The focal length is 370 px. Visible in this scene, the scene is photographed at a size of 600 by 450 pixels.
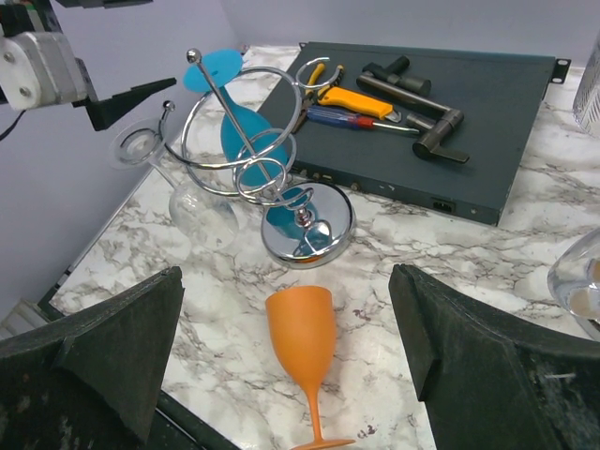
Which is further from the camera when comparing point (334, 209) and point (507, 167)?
point (334, 209)

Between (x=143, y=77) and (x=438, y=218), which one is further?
(x=143, y=77)

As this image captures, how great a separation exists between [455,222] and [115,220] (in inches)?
23.96

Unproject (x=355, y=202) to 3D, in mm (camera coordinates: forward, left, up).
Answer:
(565, -81, 38)

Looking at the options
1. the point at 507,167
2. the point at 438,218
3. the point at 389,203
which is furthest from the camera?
the point at 389,203

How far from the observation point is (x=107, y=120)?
1.018 ft

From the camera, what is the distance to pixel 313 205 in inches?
22.07

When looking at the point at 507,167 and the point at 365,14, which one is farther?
the point at 365,14

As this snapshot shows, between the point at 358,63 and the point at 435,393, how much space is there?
25.71 inches

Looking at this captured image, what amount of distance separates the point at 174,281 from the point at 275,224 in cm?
42.4

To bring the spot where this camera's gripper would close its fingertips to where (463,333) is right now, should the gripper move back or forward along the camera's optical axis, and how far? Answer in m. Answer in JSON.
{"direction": "back", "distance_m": 0.061}

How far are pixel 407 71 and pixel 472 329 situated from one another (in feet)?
2.029

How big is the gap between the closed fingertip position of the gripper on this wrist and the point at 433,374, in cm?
6.5

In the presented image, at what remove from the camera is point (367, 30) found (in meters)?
0.716

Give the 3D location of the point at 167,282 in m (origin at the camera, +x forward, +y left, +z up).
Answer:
(0.134, 0.050, -0.020)

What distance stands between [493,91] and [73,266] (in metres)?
0.785

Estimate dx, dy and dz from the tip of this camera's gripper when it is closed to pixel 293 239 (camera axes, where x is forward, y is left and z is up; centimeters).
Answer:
(39.5, 0.7, 0.2)

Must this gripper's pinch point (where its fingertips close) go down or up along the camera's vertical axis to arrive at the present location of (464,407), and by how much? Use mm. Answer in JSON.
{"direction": "down", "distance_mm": 24}

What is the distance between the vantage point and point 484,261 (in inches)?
18.25

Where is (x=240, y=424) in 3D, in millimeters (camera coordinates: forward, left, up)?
(450, 77, -243)

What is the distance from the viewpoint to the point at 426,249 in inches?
19.44

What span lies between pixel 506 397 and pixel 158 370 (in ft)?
0.348

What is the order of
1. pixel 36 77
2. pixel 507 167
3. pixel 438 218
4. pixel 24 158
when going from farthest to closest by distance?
pixel 24 158 > pixel 438 218 > pixel 507 167 > pixel 36 77

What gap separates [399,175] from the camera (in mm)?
514

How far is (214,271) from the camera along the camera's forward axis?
57.9cm

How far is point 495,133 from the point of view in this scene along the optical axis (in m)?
0.502

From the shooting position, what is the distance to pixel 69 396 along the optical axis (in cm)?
7.9
